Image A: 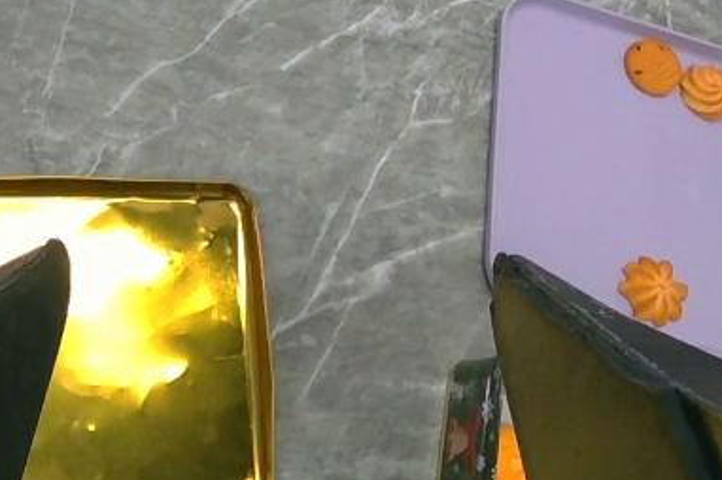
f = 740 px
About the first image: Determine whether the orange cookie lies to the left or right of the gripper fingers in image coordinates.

right

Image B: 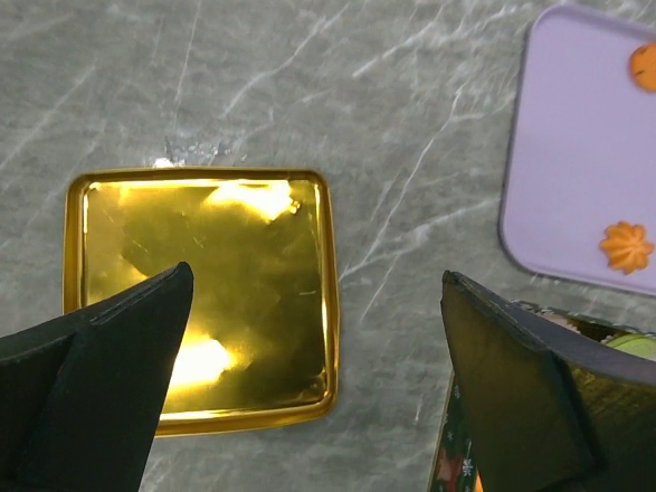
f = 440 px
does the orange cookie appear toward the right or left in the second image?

right

